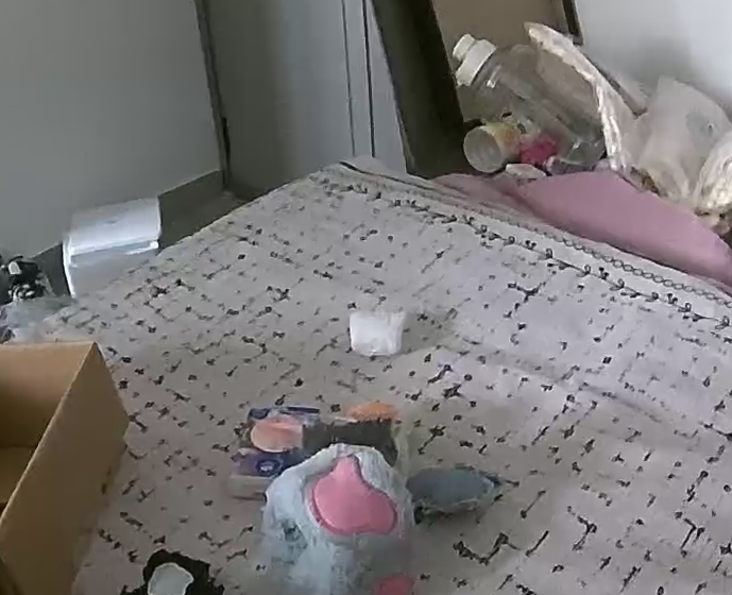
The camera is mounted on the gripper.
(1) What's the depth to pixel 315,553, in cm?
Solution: 38.2 centimeters
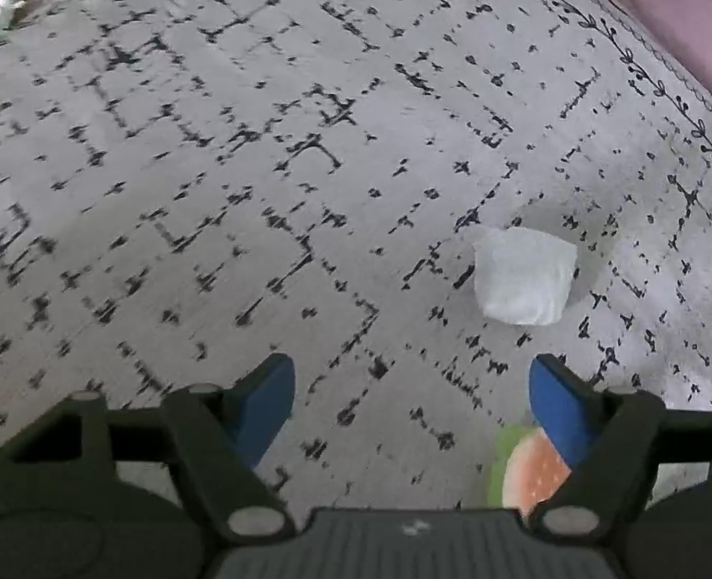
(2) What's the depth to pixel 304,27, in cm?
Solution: 26.0 centimeters
